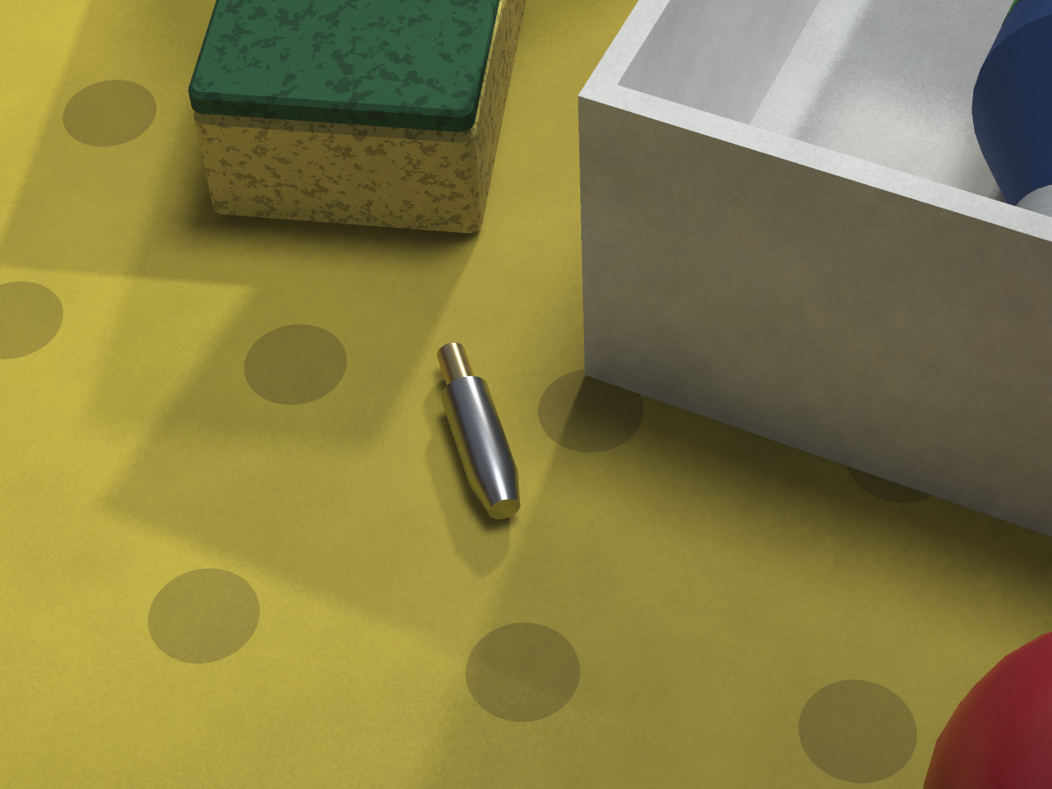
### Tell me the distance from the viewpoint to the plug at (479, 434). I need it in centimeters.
41.6

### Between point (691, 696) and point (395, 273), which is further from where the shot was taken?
point (395, 273)

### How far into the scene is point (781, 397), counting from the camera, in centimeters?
41.3

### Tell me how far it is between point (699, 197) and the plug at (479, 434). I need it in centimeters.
6.5

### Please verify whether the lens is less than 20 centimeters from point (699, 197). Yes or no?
No.

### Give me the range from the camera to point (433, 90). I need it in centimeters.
43.3

